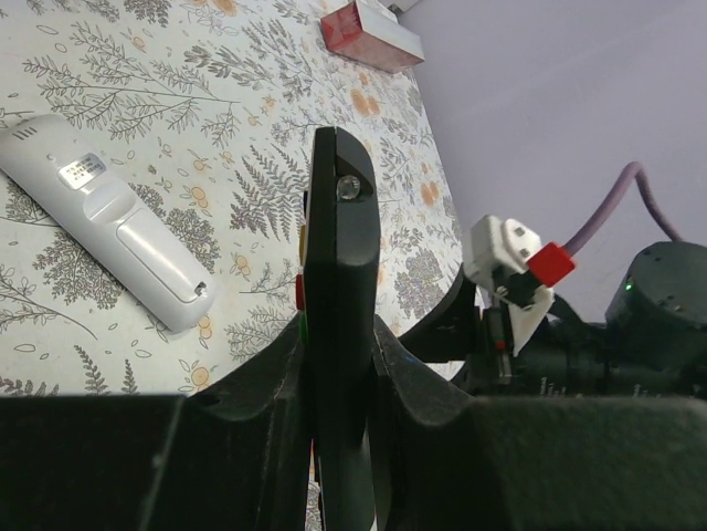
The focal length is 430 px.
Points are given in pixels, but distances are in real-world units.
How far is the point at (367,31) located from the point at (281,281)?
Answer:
14 in
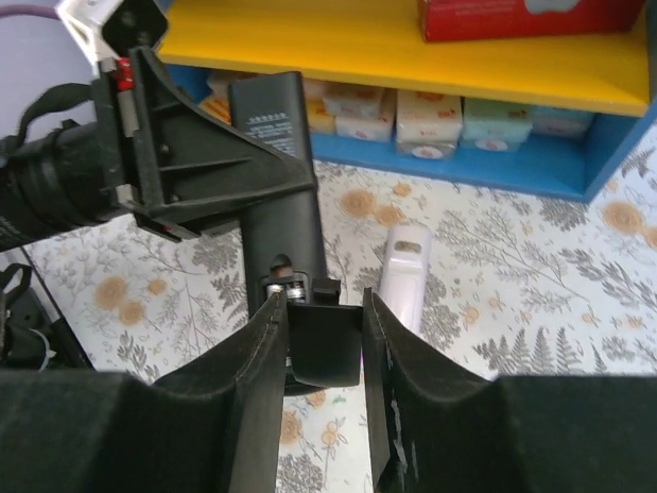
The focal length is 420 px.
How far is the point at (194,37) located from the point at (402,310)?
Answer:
14 in
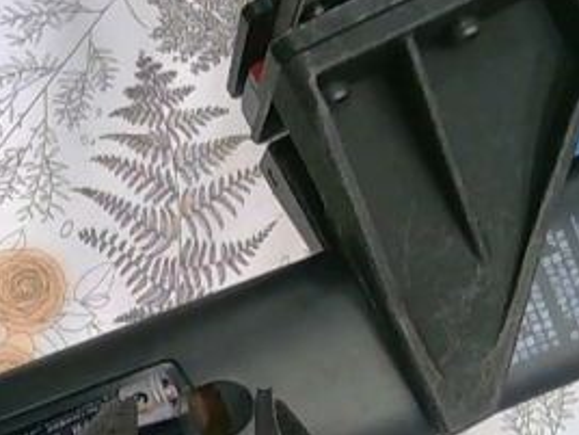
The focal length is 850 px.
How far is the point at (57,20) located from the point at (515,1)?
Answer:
12 in
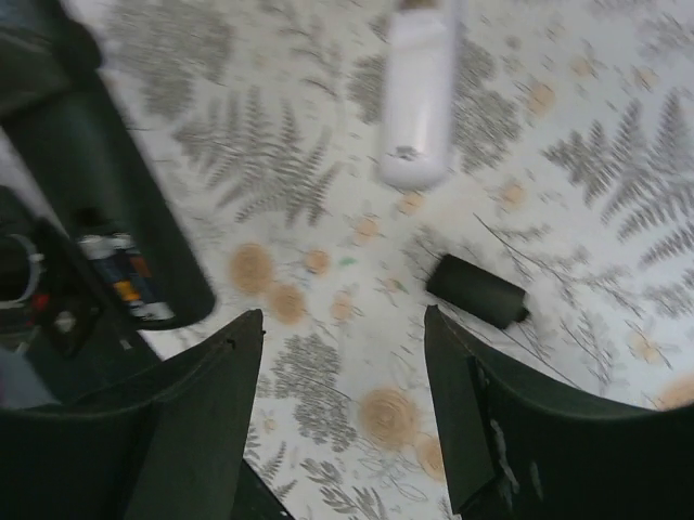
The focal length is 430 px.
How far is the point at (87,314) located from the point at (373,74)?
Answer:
13 in
